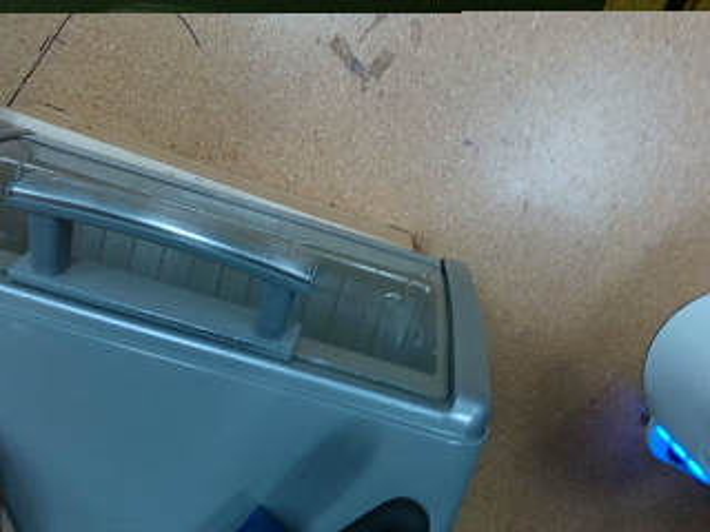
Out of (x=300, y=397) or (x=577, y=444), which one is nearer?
(x=300, y=397)

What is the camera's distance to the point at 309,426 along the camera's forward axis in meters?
0.311

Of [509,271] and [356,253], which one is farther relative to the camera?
[509,271]

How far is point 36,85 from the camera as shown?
0.522 meters

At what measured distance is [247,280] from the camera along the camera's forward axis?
41.3cm

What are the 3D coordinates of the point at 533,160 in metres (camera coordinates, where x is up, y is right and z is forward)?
(0.080, 0.128, 0.522)

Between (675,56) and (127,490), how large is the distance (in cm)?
46.4

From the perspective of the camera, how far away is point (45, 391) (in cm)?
30.9

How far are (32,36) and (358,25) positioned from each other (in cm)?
24.6

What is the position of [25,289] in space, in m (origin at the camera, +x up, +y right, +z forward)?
(-0.011, -0.149, 0.299)

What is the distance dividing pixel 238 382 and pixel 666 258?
0.377 m

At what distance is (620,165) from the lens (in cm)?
52.1

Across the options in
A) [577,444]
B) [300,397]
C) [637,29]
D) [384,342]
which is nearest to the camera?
[300,397]

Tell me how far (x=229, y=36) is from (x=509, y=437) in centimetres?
39.4

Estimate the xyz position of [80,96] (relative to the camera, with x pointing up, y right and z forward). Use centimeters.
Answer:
(12.9, -21.8, 52.3)

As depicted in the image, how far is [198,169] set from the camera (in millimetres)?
495

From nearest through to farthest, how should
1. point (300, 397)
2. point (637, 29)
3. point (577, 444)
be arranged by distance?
point (300, 397), point (637, 29), point (577, 444)

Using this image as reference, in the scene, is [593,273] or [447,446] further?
[593,273]

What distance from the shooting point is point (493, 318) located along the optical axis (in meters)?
0.553

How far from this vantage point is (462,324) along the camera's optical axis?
14.56 inches

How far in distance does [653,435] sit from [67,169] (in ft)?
1.588

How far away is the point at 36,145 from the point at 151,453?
0.765 ft

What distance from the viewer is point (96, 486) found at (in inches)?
12.61
